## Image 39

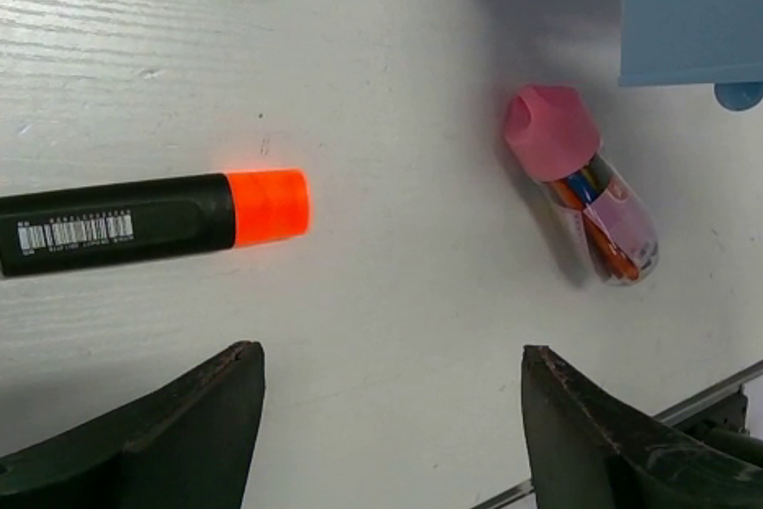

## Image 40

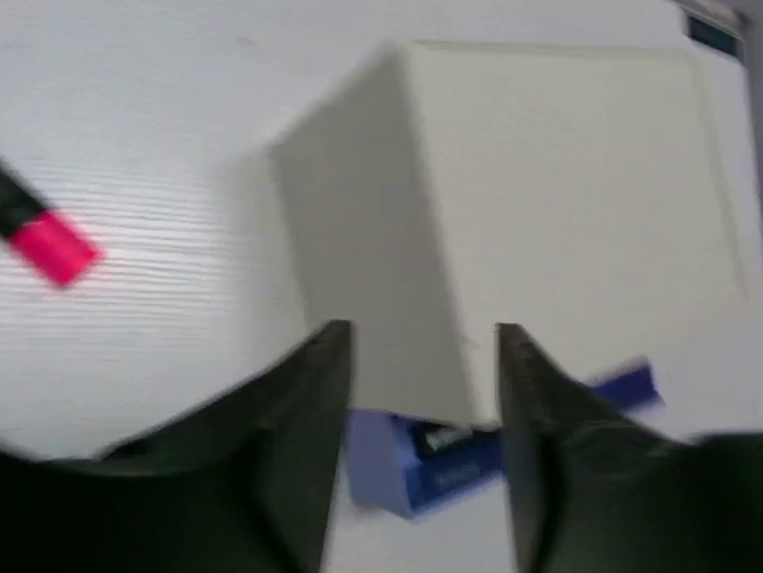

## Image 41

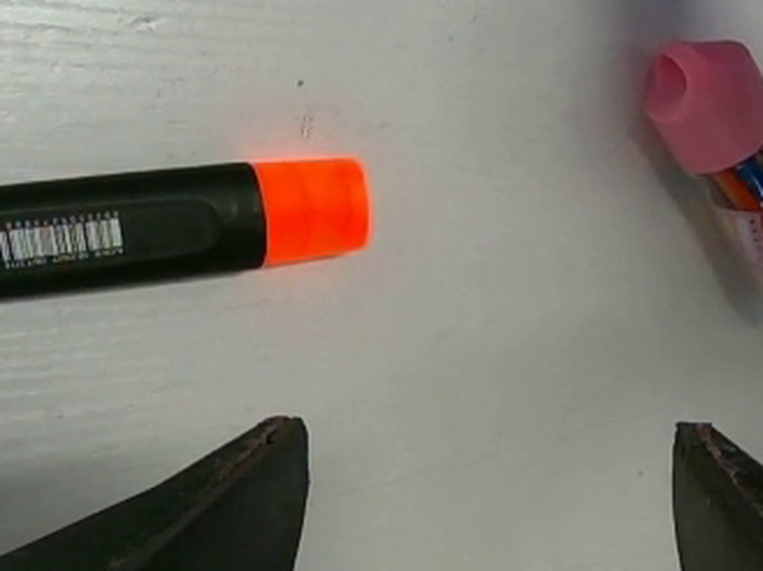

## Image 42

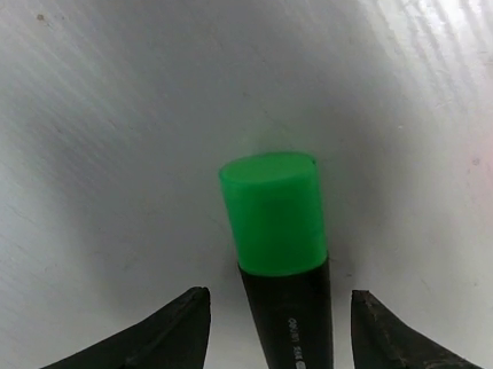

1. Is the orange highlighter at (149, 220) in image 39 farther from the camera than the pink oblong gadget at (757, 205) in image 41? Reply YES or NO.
NO
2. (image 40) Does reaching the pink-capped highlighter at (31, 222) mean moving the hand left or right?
left
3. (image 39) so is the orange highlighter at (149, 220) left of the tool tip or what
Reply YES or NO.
YES
